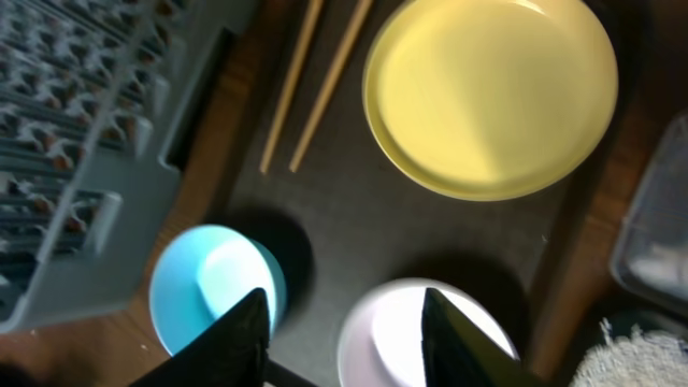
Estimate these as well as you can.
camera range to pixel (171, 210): 36.1 cm.
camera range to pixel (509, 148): 27.7 cm.
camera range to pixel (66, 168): 38.2 cm.
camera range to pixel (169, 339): 29.9 cm.
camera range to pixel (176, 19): 29.5 cm.
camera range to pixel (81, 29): 39.8 cm.
